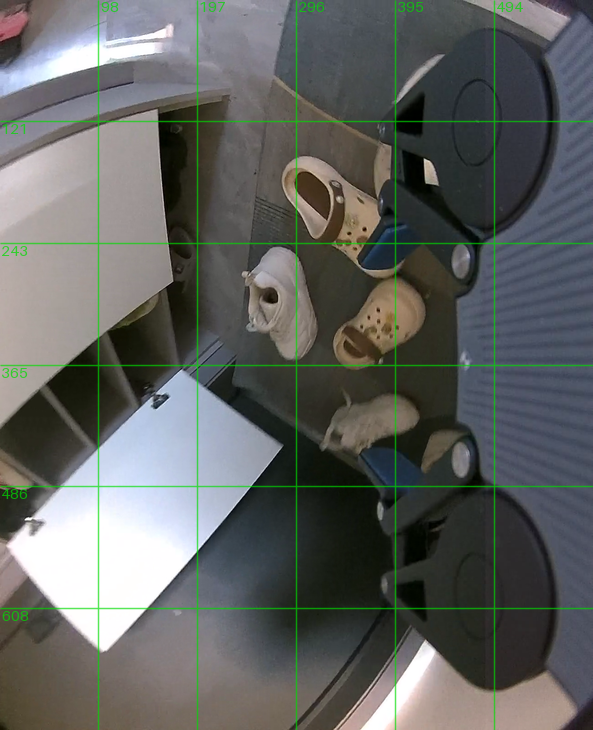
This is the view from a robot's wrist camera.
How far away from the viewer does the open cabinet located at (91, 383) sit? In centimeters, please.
92.8 cm
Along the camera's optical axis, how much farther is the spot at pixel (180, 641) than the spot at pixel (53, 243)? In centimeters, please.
31.5 cm
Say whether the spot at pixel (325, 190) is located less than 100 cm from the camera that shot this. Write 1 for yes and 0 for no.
1
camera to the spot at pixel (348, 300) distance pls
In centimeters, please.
70.4 cm
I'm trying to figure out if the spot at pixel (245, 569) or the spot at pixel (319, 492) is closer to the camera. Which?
the spot at pixel (245, 569)
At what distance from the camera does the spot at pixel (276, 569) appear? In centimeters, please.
91.3 cm
